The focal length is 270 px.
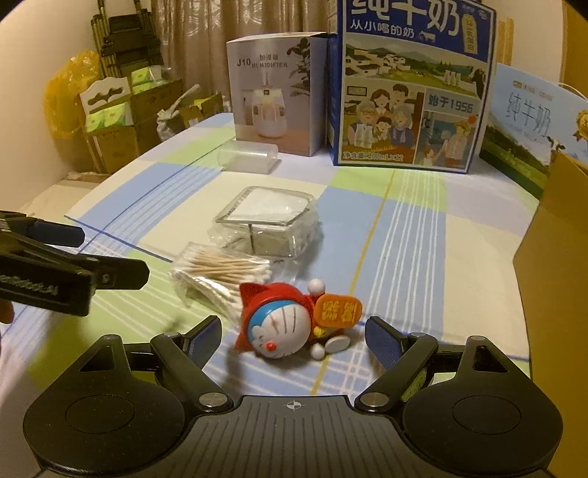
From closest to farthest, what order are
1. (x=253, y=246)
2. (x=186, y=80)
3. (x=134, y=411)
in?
(x=134, y=411)
(x=253, y=246)
(x=186, y=80)

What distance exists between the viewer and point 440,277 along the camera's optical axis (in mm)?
209

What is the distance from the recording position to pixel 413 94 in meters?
0.282

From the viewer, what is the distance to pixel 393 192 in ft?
1.011

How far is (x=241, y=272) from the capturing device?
198 millimetres

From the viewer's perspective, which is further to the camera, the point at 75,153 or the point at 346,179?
the point at 75,153

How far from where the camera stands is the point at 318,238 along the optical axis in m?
0.248

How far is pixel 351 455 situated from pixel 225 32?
1.683 meters

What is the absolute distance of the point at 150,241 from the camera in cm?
25.1

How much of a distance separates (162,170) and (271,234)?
0.271 m

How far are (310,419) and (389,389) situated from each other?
0.076 feet

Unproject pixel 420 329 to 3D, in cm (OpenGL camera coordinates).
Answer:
(8.9, -5.3, -17.4)

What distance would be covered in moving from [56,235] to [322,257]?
233mm

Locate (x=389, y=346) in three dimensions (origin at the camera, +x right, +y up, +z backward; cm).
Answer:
(3.9, -3.7, -10.2)

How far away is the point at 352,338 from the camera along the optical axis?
0.570 ft

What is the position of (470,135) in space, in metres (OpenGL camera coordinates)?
(0.256, 0.171, -0.311)

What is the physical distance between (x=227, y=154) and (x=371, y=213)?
20.2 centimetres

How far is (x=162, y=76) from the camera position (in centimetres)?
103.1

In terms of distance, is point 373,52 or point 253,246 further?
point 373,52

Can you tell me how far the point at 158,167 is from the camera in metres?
0.381

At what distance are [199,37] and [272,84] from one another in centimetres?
141.2

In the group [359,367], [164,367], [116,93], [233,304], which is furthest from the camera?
[116,93]

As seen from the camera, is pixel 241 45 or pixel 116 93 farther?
pixel 116 93
